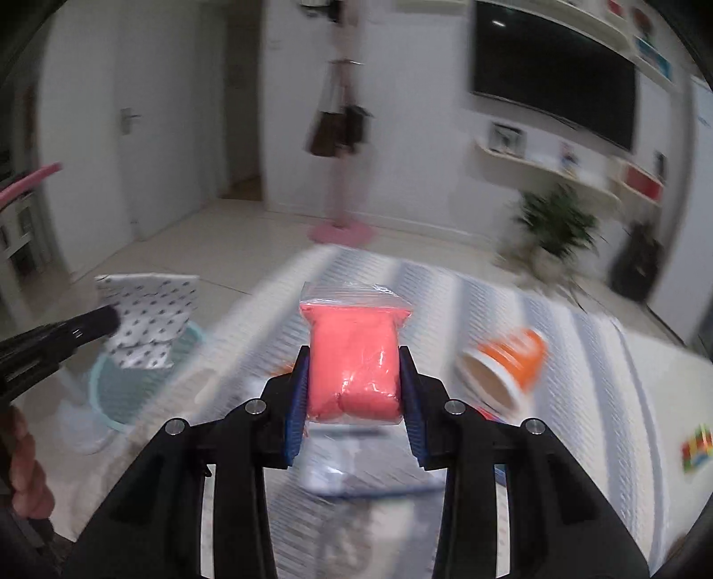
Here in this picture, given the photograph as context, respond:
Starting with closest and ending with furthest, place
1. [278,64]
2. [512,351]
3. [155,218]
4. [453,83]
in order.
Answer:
[512,351] < [453,83] < [278,64] < [155,218]

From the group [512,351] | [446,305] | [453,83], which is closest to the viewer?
[512,351]

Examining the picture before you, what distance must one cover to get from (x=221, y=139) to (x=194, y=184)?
55.5 centimetres

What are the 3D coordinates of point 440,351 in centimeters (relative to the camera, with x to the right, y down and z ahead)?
(11.4, 8.5, 35.8)

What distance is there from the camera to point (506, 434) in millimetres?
65

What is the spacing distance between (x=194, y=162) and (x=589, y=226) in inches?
112.90

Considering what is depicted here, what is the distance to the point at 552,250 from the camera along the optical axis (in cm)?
119.5

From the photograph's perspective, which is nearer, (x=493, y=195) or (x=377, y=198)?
(x=493, y=195)

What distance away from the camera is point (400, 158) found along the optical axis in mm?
1481

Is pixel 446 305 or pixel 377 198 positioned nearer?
pixel 446 305

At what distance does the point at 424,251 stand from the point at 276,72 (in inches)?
61.11

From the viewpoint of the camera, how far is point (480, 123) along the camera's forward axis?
1.205 meters

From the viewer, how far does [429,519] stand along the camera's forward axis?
17.9 cm

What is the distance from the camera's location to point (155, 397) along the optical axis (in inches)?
10.49

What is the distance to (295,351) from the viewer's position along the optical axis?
0.347 metres

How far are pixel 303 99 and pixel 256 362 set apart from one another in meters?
1.720

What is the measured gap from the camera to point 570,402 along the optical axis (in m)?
0.270

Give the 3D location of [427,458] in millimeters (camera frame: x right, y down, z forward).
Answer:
(19, 46, 63)

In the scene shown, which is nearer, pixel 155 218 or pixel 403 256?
pixel 403 256

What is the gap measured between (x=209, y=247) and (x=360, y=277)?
136.2 cm

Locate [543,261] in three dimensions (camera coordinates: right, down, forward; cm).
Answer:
(101.5, -15.4, 124.4)

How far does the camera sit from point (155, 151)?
145.7 centimetres

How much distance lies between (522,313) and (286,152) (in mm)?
1773
